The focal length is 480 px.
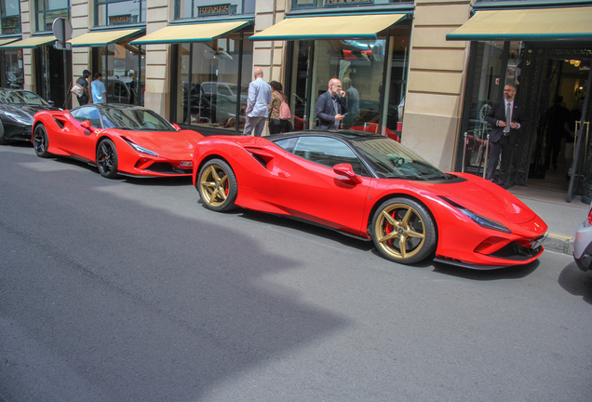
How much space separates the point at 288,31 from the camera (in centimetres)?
1105

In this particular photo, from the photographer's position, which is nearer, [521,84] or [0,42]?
[521,84]

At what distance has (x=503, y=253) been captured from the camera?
4410 millimetres

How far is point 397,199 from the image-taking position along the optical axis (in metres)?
4.73

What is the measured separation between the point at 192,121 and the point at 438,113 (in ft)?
28.1

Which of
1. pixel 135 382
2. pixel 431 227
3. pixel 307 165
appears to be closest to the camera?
pixel 135 382

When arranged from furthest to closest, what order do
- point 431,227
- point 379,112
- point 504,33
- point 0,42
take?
point 0,42, point 379,112, point 504,33, point 431,227

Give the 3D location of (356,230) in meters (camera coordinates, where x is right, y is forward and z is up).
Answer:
(0.64, 5.07, -0.31)

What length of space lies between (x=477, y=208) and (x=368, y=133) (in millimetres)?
1876

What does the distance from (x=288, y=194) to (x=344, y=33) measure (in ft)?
18.1

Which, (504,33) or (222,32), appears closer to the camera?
(504,33)

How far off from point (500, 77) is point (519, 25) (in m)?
1.13

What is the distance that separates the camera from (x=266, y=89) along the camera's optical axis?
395 inches

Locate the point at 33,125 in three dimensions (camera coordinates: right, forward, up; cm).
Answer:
(-550, 1000, 159)

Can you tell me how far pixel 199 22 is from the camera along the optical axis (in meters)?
14.7

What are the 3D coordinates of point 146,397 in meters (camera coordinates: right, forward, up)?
(-0.79, 2.52, -1.04)

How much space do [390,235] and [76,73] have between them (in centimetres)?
1911

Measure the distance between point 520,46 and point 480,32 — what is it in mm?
1210

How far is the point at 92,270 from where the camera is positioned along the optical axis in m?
4.17

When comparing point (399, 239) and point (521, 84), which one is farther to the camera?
point (521, 84)

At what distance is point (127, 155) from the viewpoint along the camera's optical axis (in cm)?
775

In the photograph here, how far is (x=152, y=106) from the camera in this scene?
1641 cm

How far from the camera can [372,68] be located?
1133cm
